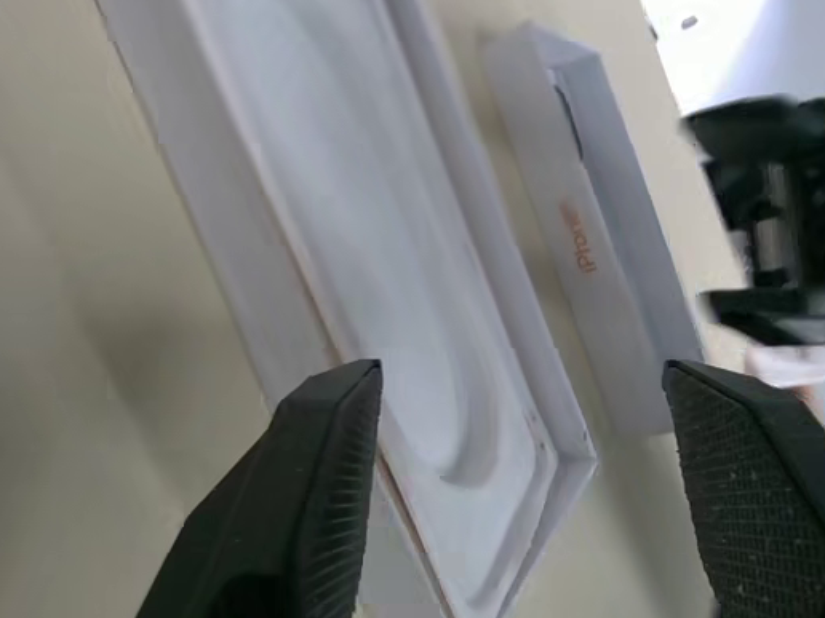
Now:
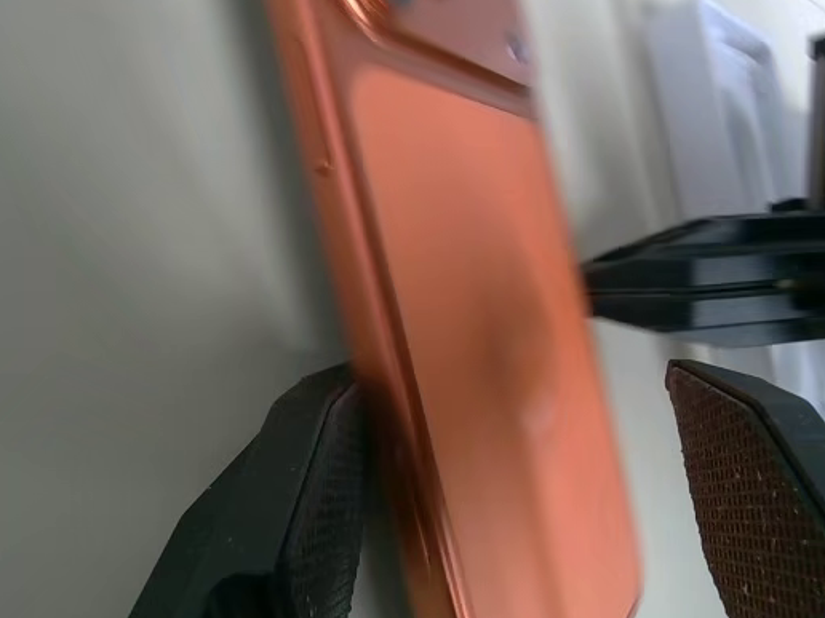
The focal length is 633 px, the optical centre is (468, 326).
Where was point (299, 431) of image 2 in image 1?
on the gripper
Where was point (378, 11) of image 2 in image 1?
out of view
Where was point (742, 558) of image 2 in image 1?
on the gripper
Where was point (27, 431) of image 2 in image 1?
out of view
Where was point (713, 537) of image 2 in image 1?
on the gripper
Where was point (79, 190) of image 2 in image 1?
out of view
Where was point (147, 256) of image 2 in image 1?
out of view
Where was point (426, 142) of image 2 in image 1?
out of view
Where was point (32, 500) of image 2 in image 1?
out of view
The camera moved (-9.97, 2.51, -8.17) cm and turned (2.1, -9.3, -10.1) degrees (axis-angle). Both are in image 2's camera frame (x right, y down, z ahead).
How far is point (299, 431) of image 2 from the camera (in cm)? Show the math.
Match in image 1: it moves with the camera, so can't triangulate
Estimated depth: about 7.8 cm
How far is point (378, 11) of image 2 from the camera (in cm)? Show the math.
Match in image 1: out of view, so can't triangulate
Estimated depth: about 9.7 cm
